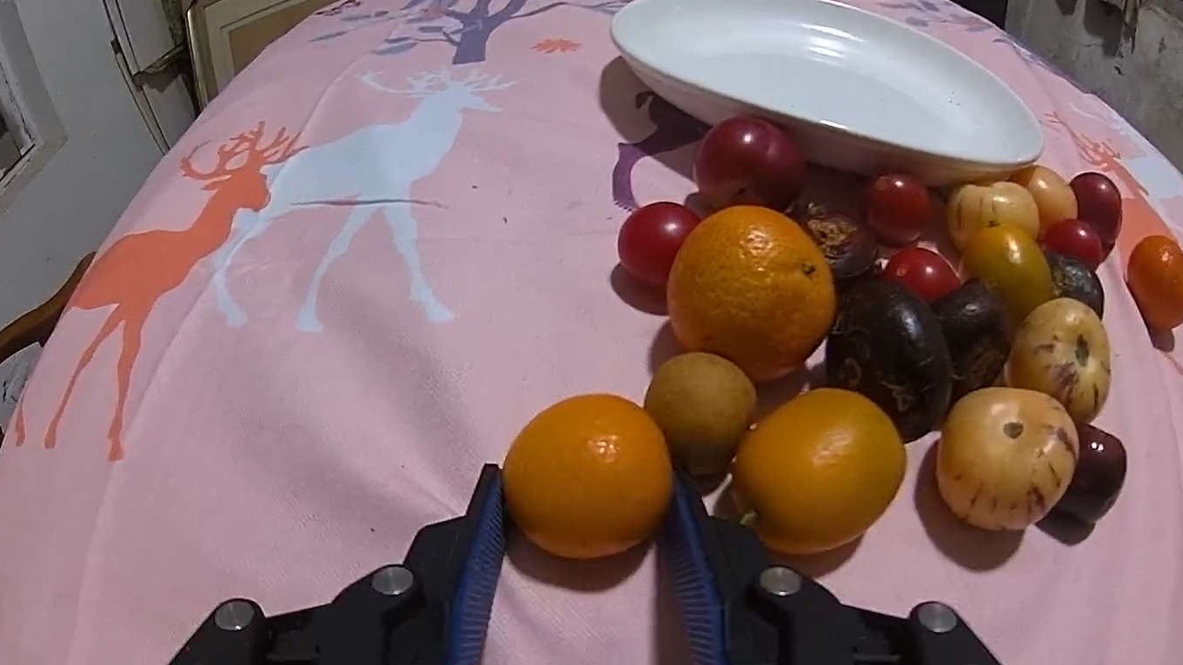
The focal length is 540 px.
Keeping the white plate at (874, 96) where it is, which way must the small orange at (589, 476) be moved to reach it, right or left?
Right

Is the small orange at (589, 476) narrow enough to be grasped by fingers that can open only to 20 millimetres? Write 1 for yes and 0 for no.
0

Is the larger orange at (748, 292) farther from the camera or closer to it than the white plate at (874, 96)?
Closer

